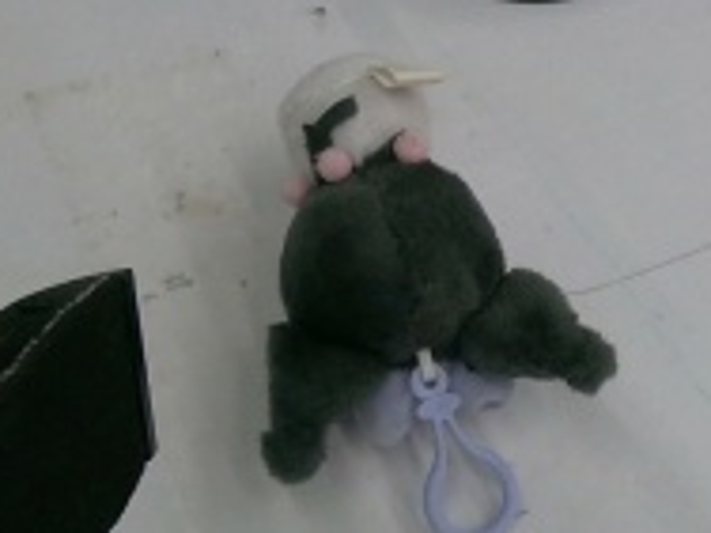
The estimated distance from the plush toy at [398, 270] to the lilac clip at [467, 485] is 6.8 cm.
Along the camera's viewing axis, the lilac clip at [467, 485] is 23.3 cm out.
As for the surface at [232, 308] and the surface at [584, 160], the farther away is the surface at [584, 160].
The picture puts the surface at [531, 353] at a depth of 21.6 cm.
